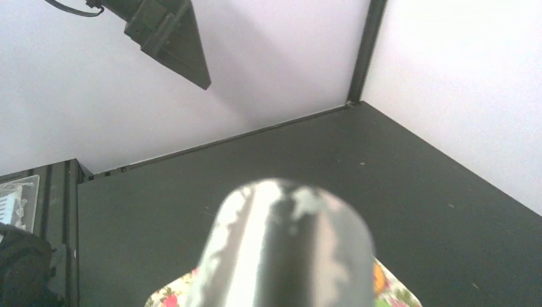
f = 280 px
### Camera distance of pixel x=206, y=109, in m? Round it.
It's about 0.63 m away.

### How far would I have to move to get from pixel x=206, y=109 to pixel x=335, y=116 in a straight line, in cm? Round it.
About 33 cm apart.

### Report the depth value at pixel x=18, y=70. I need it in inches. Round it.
Pixel x=18, y=70 sits about 17 in away.

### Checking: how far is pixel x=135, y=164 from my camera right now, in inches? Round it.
Depth: 24 in.

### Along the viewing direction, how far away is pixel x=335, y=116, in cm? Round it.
Depth: 72 cm.

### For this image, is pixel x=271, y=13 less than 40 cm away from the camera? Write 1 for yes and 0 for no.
0

